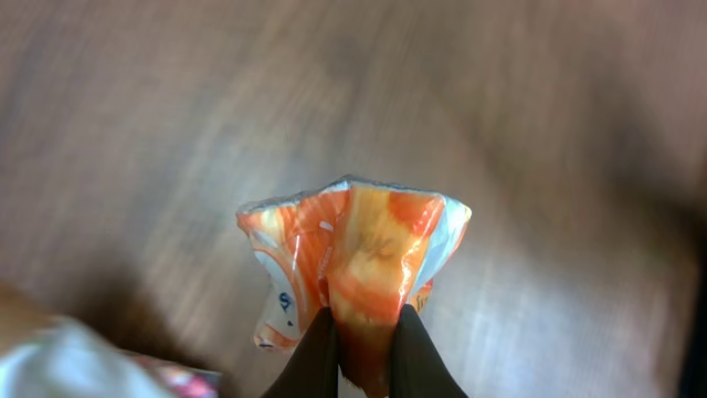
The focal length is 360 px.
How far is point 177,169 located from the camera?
224mm

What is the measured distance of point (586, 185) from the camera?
10.32 inches

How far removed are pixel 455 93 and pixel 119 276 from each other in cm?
24.9

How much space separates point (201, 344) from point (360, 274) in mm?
179

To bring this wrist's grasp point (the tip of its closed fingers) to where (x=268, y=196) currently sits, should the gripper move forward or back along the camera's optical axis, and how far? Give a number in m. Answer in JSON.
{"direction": "forward", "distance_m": 0.134}

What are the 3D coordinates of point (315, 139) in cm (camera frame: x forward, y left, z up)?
(23.8, 2.6, 4.0)

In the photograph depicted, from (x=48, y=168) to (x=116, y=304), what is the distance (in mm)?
92

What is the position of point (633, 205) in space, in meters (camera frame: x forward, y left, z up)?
(0.266, -0.208, -0.004)

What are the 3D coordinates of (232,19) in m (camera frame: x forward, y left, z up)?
(0.240, 0.083, 0.122)

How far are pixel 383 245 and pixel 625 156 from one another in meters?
0.28

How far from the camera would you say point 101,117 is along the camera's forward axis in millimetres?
222

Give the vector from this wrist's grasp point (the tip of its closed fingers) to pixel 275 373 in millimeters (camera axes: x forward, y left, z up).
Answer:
(124, 48, -72)

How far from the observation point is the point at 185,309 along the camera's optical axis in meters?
0.22

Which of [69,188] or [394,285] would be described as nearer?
[394,285]

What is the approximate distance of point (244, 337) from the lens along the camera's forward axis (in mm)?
219

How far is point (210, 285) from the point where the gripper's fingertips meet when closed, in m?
0.15

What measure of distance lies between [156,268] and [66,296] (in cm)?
5.2

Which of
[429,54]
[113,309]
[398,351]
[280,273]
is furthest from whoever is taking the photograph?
[429,54]

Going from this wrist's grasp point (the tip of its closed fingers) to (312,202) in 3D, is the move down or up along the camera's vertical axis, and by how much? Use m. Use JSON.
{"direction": "up", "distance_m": 0.033}

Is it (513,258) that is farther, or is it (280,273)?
(513,258)

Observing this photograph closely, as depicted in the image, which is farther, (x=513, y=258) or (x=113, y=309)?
(x=513, y=258)

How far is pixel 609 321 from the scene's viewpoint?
0.25 metres

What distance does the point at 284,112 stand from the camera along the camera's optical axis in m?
0.24

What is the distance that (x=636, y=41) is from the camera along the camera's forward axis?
282mm

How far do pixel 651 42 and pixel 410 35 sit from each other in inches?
7.86

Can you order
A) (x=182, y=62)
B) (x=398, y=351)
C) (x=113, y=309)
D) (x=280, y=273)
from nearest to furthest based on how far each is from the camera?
(x=398, y=351), (x=280, y=273), (x=113, y=309), (x=182, y=62)

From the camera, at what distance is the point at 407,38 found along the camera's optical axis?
0.26 metres
